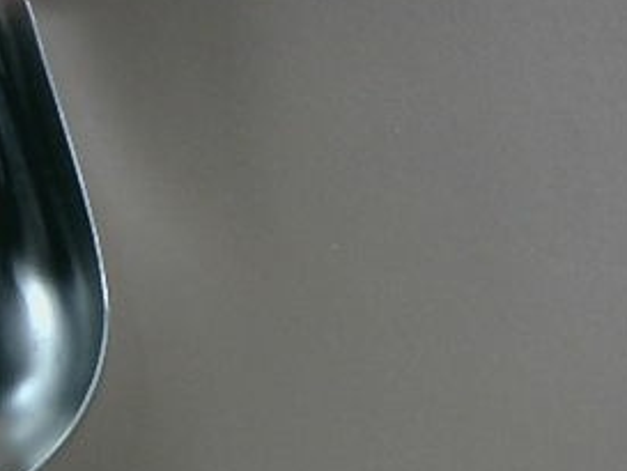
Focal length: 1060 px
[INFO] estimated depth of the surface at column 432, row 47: 31.1 cm
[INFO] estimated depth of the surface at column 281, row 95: 31.4 cm
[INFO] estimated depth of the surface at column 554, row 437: 31.8 cm
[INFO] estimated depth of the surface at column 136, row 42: 31.4 cm
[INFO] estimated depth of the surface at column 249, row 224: 31.7 cm
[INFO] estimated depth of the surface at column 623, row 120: 31.1 cm
